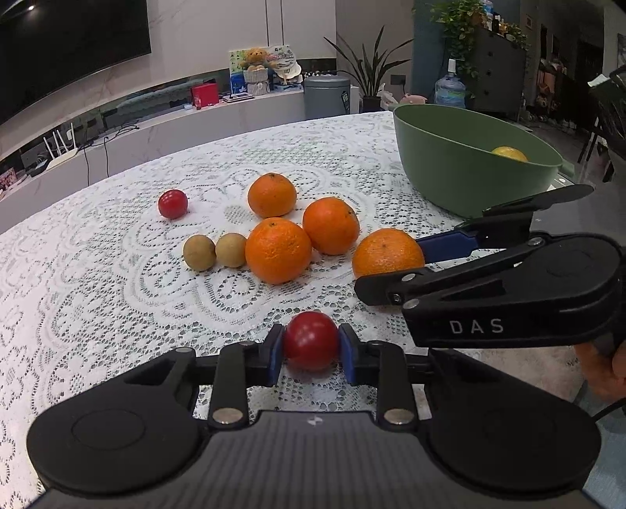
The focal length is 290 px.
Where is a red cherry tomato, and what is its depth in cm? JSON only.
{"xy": [311, 340], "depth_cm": 13.3}
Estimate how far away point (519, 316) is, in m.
0.073
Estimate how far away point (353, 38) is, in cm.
161.3
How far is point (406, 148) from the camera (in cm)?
25.4
